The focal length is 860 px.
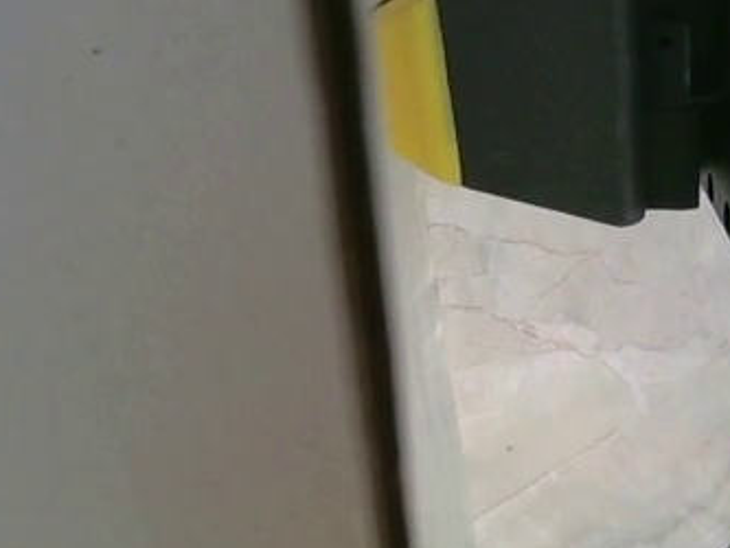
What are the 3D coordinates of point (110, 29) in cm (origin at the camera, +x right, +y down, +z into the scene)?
(-5.2, -5.0, 19.0)

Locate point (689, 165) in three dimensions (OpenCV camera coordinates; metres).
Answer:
(0.062, -0.021, 0.162)

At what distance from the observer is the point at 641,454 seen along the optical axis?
33.5cm

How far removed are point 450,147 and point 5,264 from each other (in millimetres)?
90

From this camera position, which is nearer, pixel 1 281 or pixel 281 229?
pixel 1 281

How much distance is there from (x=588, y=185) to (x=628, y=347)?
18.3cm

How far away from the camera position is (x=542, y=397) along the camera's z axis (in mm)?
291

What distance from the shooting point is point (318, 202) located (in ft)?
0.710

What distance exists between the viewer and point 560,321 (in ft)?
0.978

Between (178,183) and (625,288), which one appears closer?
(178,183)

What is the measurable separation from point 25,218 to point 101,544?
0.070 metres

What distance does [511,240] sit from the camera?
28.0 cm

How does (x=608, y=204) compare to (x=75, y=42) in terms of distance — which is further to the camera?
(x=75, y=42)

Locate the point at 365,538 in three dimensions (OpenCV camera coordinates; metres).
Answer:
(0.000, 0.071, 0.227)

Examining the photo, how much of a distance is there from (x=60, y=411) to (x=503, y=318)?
5.72 inches

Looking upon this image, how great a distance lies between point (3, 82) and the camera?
177 mm

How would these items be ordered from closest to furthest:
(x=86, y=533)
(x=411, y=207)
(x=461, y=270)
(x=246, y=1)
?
(x=86, y=533) → (x=246, y=1) → (x=411, y=207) → (x=461, y=270)

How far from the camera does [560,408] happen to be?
298 mm

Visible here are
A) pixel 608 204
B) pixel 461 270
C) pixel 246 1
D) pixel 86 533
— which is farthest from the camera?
pixel 461 270

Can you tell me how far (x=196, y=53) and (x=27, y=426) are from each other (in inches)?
3.46

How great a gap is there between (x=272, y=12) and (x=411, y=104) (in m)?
0.063

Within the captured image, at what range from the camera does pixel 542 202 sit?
0.165 metres

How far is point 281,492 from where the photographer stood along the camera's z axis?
211mm
